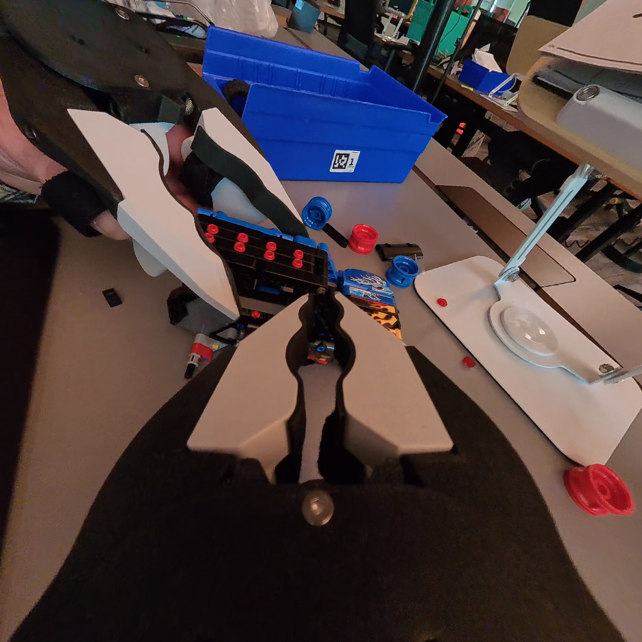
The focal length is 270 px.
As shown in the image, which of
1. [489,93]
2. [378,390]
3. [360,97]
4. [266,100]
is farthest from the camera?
[489,93]

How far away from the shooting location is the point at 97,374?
0.567 feet

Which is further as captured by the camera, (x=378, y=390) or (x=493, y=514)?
(x=378, y=390)

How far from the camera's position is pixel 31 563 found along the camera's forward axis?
12.0 cm

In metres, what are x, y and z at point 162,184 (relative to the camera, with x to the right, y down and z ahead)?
(-0.070, -0.060, 0.119)

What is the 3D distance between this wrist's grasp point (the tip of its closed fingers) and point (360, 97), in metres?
0.535

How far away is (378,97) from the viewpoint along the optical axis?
47.5 cm

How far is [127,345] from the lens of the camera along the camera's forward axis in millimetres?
188

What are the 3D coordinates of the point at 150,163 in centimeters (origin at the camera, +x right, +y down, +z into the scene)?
(-7.6, -7.0, 12.0)

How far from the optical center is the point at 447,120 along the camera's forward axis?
7.094ft

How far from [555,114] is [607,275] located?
281.3 cm

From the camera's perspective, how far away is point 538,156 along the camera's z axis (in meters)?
1.424

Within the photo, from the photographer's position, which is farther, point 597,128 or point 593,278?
point 593,278

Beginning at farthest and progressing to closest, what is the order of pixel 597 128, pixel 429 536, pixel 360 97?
pixel 360 97, pixel 597 128, pixel 429 536

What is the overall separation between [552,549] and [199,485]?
6.7 cm

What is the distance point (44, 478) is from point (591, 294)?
598mm

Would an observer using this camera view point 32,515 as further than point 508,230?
No

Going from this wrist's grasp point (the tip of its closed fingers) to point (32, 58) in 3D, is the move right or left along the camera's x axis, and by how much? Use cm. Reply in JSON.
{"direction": "left", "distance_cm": 11.2}

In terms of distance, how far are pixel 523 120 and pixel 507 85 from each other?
209.8 cm

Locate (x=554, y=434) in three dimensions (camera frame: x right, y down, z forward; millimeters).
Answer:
(195, 94, 225)

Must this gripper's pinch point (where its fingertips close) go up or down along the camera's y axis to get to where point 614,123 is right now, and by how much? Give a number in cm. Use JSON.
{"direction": "up", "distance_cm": 11.0}

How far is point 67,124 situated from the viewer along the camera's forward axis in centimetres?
10.5

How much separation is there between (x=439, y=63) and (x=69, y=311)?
8.627 ft

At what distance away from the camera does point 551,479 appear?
20.3 centimetres

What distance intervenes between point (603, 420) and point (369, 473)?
298 mm

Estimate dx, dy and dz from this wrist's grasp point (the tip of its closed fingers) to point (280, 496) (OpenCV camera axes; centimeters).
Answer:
(-0.8, 4.8, -10.2)

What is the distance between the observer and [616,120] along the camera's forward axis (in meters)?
0.169
